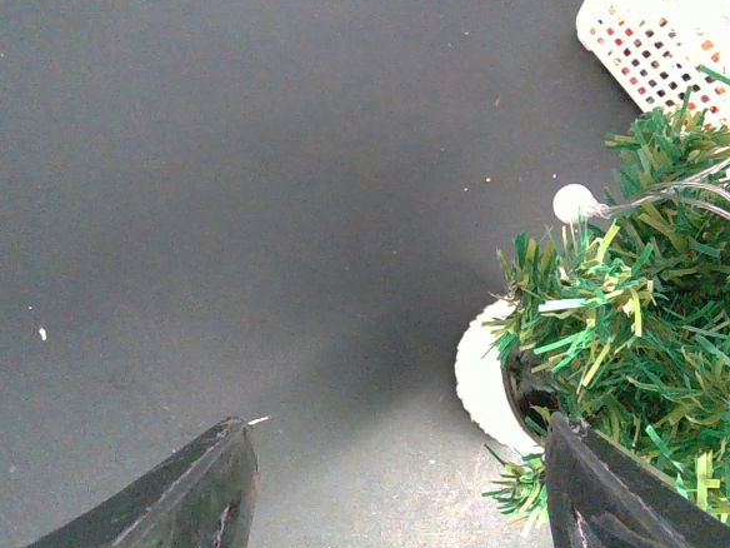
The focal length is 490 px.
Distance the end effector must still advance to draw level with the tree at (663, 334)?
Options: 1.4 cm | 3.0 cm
3.0 cm

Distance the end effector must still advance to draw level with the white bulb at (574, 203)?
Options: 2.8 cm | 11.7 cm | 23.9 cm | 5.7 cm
11.7 cm

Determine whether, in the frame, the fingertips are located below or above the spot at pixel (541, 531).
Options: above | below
above

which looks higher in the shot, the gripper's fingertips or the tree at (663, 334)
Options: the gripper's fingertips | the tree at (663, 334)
the tree at (663, 334)

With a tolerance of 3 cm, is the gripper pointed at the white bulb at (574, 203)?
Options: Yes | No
No

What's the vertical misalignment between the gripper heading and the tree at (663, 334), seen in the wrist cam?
0.6 cm up

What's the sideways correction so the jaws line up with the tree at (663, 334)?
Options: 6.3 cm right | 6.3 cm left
6.3 cm right

